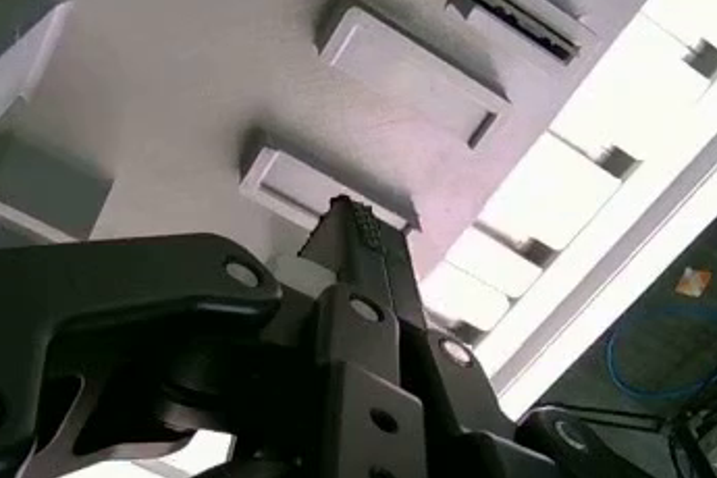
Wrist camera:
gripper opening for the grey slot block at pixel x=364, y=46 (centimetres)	1.6
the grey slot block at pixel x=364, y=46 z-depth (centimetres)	23.0
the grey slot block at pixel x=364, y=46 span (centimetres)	5.5
